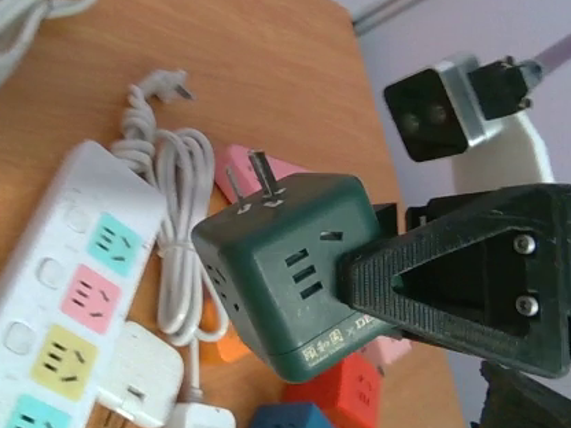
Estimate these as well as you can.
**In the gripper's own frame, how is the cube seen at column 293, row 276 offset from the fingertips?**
Right 2.3 cm / down 2.6 cm / forward 7.8 cm.

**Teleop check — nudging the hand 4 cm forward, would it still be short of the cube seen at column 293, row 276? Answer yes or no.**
Yes.

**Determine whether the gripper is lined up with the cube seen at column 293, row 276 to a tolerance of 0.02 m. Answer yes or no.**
No.

